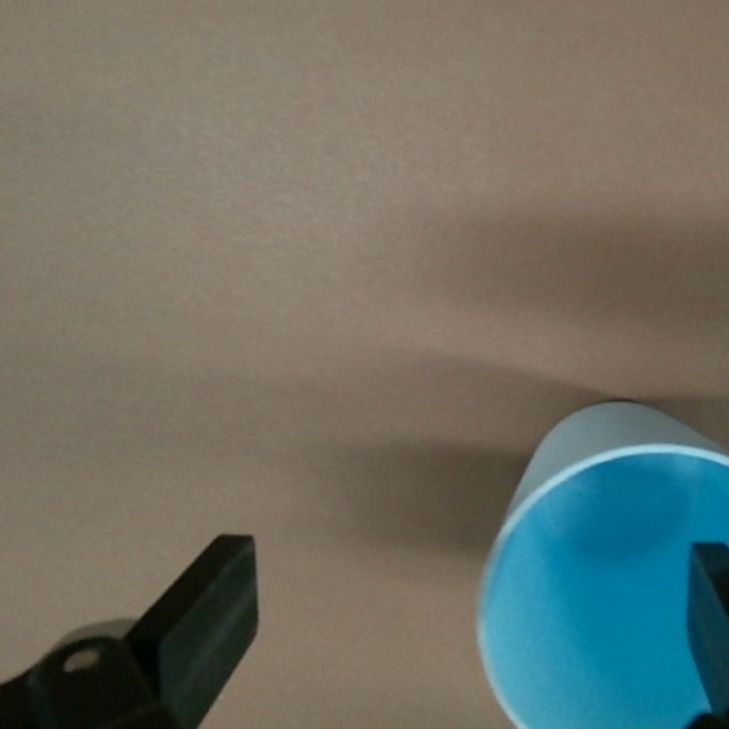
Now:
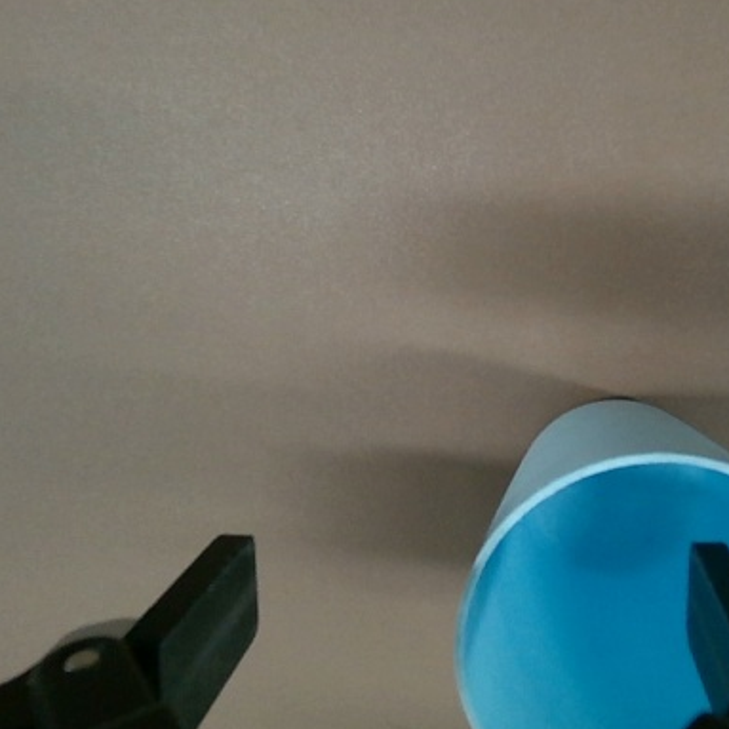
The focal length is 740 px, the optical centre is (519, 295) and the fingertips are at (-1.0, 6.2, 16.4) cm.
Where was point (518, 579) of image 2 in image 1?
[531, 567]
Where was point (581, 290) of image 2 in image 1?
[586, 300]
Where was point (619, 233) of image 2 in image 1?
[621, 248]
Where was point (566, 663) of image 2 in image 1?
[577, 639]
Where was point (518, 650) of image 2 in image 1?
[534, 634]
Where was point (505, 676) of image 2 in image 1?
[522, 659]
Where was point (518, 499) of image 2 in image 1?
[535, 485]
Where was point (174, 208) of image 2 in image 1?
[211, 225]
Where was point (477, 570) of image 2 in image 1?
[493, 558]
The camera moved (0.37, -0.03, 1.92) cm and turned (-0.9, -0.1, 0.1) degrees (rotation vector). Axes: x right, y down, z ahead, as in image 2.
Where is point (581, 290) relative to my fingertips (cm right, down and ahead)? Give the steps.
Match in image 1: (586, 300)
Lens distortion: small
Corrected for the turn = (586, 300) rotated by (0.9, 0.1, -0.1) degrees = (587, 288)
Disparity in x = 587 − 581 = 6 px, too small to triangulate
Estimated depth ≈ 21.5 cm
Right of the camera = (x − centre x) × depth / focal length = (581 − 519) × 21.5 / 740 = 1.8 cm
Down from the camera = (y − centre y) × depth / focal length = (290 − 295) × 21.5 / 740 = -0.1 cm
From the fingertips = (right, down, depth) − fingertips = (1.8, -0.1, 21.5) − (-1.0, 6.2, 16.4) = (2.8, -6.3, 5.1) cm
Between the fingers? no
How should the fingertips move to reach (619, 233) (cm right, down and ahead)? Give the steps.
Match in image 1: (621, 248)
Lens distortion: small
Corrected for the turn = (621, 248) rotated by (0.9, 0.1, -0.1) degrees = (622, 236)
Disparity in x = 622 − 619 = 3 px, too small to triangulate
Estimated depth ≈ 21.2 cm
Right of the camera = (x − centre x) × depth / focal length = (619 − 519) × 21.2 / 740 = 2.9 cm
Down from the camera = (y − centre y) × depth / focal length = (233 − 295) × 21.2 / 740 = -1.8 cm
From the fingertips = (right, down, depth) − fingertips = (2.9, -1.8, 21.2) − (-1.0, 6.2, 16.4) = (3.9, -8.0, 4.8) cm
Between the fingers? no
